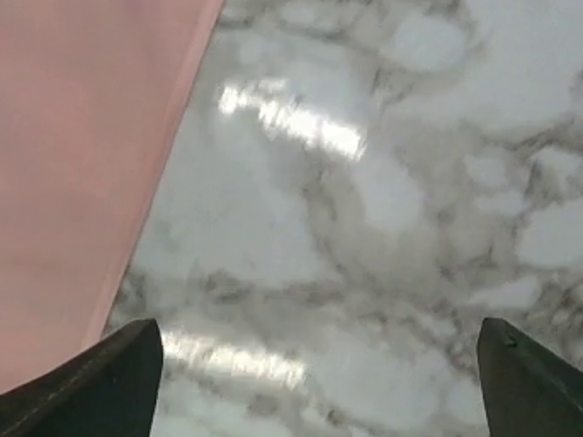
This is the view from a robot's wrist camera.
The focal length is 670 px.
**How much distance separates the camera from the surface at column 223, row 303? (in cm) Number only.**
32

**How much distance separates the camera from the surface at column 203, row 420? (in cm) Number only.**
33

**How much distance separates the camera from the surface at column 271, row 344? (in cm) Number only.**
33

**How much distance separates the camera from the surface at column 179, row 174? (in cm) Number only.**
30

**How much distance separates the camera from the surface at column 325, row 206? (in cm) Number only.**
32

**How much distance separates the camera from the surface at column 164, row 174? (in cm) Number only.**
30

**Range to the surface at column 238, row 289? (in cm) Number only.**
32

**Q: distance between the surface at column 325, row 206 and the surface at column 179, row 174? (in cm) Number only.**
7

